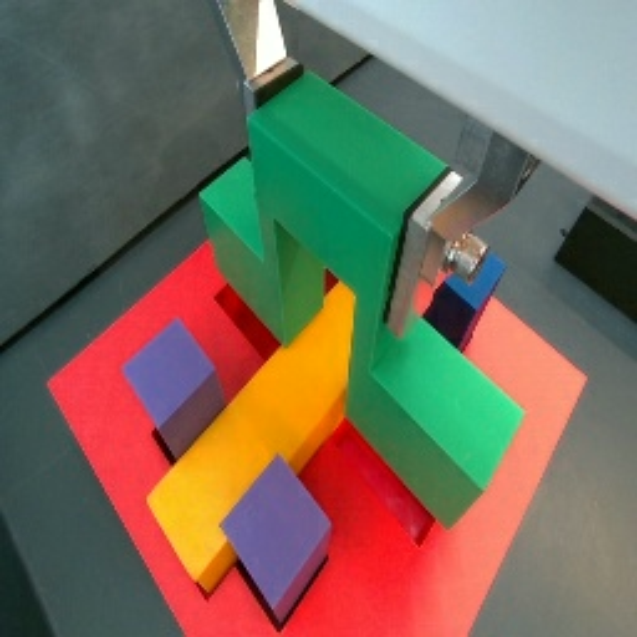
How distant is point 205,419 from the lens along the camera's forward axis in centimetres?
18.4

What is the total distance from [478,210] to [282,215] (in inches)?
2.98

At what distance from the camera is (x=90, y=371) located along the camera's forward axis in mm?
229

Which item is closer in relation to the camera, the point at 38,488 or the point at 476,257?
the point at 476,257

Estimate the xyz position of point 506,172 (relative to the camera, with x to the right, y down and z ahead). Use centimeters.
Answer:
(4.5, -2.6, 8.9)

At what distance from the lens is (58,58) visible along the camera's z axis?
0.297 meters

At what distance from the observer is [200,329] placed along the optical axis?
0.796 feet

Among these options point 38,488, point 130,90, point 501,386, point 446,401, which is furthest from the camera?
point 130,90

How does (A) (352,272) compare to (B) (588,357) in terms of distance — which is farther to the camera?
(B) (588,357)

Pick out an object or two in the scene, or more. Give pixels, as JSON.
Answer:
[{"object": "flat red square board", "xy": [120, 371]}]

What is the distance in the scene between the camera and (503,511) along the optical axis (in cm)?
20.0

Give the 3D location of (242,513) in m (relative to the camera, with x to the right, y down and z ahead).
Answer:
(-0.025, 0.053, 0.143)

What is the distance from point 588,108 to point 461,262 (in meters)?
0.053

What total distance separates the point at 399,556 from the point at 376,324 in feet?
0.337

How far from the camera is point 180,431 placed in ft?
0.567

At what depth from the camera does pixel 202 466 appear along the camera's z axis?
179mm

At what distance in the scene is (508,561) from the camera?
0.239 m

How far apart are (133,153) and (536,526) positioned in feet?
1.218
